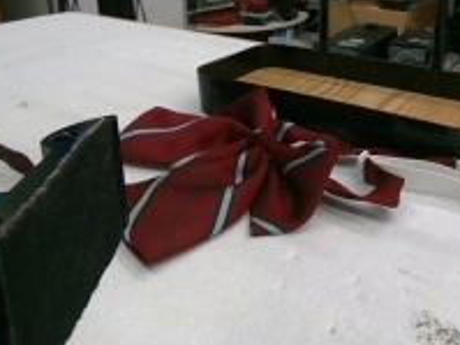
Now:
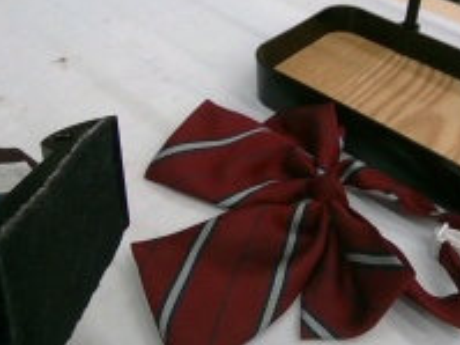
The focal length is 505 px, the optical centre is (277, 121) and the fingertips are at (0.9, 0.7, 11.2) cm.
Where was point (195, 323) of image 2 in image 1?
[154, 231]
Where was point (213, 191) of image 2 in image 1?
[165, 157]
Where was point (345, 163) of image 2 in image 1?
[279, 124]
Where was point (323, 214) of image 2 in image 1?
[263, 155]
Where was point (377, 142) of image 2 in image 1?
[306, 112]
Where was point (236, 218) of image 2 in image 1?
[186, 171]
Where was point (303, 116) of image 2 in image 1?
[240, 102]
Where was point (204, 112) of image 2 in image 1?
[155, 112]
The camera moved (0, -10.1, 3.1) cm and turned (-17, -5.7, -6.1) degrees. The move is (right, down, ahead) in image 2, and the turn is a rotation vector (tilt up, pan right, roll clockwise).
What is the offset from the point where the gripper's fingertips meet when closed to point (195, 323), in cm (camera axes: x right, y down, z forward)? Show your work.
Match in image 1: (154, 231)
Lens distortion: small
Corrected for the turn = (154, 231) rotated by (17, 5.7, 6.1) degrees = (205, 68)
Disparity in y = 68 - 323 = -255 px
Pixels from centre = 68 - 121 = -53 px
Depth = (focal length * move down - pixels from centre * move ahead) / disparity = (505 * (-10.1) - (-53) * 3.1) / (-255) = (-5100.5 - (-164.3)) / (-255) = -4936.2 / (-255) = 19.4 cm
Right of the camera = (x - centre x) * depth / focal length = (195 - 277) * 19.4 / 505 = -3.2 cm
Down from the camera = (y - centre y) * depth / focal length = (323 - 121) * 19.4 / 505 = 7.8 cm
Offset = (right, down, depth) - fingertips = (-3.2, 7.8, 19.4) - (0.9, 0.7, 11.2) = (-4.1, 7.1, 8.2) cm
Between the fingers? no
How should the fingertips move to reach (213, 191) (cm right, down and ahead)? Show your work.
Match in image 1: (165, 157)
Lens distortion: small
Corrected for the turn = (165, 157) rotated by (17, 5.7, 6.1) degrees = (220, -4)
Disparity in y = -4 - 191 = -195 px
Pixels from centre = -4 - 121 = -125 px
Depth = (focal length * move down - pixels from centre * move ahead) / disparity = (505 * (-10.1) - (-125) * 3.1) / (-195) = (-5100.5 - (-387.5)) / (-195) = -4713 / (-195) = 24.2 cm
Right of the camera = (x - centre x) * depth / focal length = (213 - 277) * 24.2 / 505 = -3.1 cm
Down from the camera = (y - centre y) * depth / focal length = (191 - 121) * 24.2 / 505 = 3.4 cm
Offset = (right, down, depth) - fingertips = (-3.1, 3.4, 24.2) - (0.9, 0.7, 11.2) = (-4.0, 2.7, 13.0) cm
Between the fingers? no
